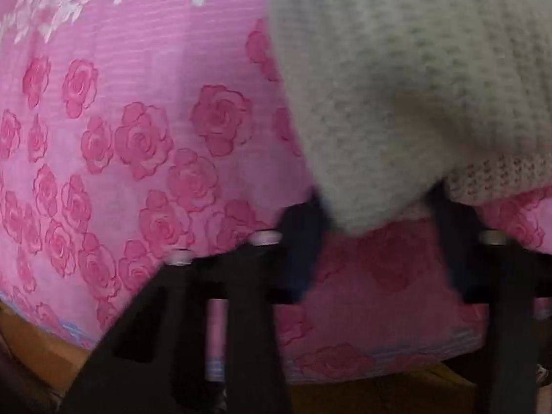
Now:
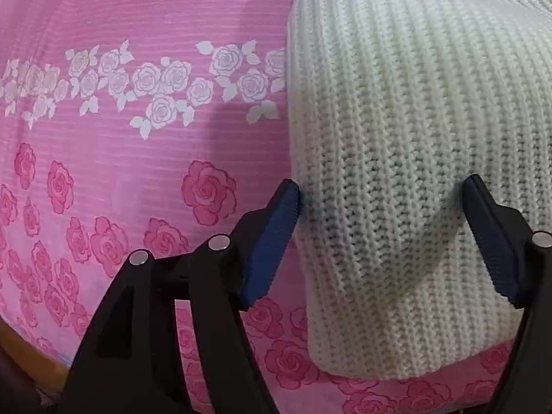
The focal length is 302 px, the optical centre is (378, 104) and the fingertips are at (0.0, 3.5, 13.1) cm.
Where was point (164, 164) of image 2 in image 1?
[225, 25]
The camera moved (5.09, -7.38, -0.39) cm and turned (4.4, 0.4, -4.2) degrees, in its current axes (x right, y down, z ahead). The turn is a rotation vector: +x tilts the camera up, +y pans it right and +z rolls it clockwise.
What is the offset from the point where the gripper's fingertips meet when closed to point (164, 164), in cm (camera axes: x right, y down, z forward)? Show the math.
In image 1: (225, 25)
Lens distortion: too large to triangulate
Estimated depth ≈ 14.9 cm
Right of the camera ≈ -13.1 cm
Down from the camera ≈ 3.7 cm
From the fingertips = (right, down, depth) − fingertips = (-13.1, 3.7, 14.9) − (0.0, 3.5, 13.1) = (-13.1, 0.2, 1.8) cm
Is that point where the fingertips would close? no
